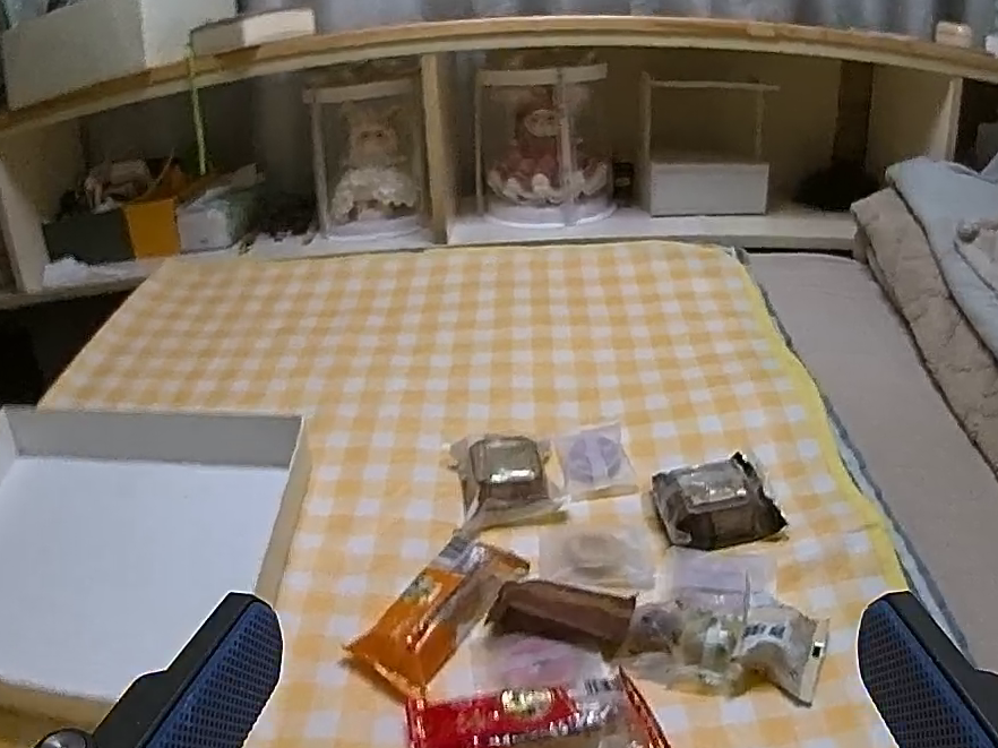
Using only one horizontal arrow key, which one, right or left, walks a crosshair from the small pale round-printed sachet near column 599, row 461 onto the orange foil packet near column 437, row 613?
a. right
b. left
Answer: b
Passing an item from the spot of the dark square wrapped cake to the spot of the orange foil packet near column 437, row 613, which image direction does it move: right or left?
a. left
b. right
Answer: a
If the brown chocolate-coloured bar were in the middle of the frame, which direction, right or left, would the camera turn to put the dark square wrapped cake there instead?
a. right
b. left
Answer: a
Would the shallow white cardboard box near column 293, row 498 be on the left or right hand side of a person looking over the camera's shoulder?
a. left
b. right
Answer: a
